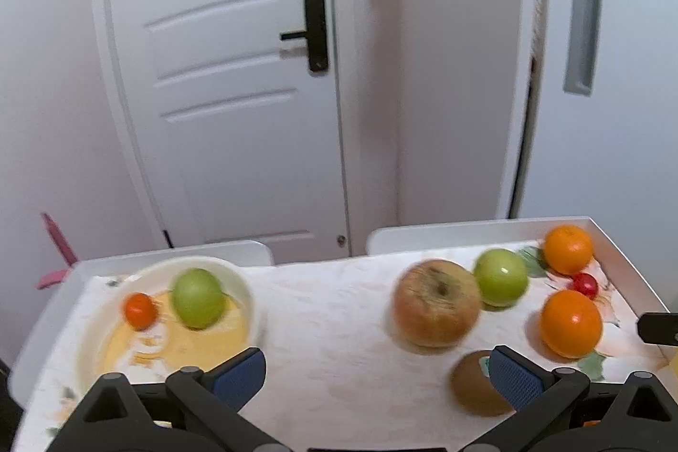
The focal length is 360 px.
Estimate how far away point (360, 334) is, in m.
0.30
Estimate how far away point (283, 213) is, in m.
1.30
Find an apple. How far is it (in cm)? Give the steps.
Location: (500, 271)
Endpoints: (492, 249), (511, 304)
Apparent size = sqrt((511 - 492)**2 + (304 - 249)**2) = 58 px
True size ~ 5.3 cm
Distance = focal length * true size / apparent size = 360 * 5.3 / 58 = 32.9 cm
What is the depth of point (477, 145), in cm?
48.5
